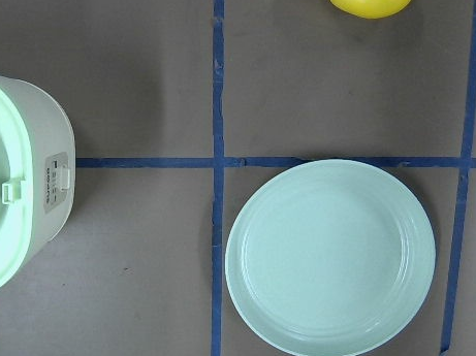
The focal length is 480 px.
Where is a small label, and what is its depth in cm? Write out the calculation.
Position in the image: (56, 162)
Opposite edges: (56, 206), (57, 154)
Apparent span = √((57 − 56)² + (206 − 154)²) = 52 px
Physical span ≈ 4.1 cm
Distance = focal length × physical span / apparent span = 480 × 4.1 / 52 = 37.8 cm
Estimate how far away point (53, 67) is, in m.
0.46
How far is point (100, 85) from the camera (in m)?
0.46
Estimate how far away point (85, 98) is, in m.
0.46
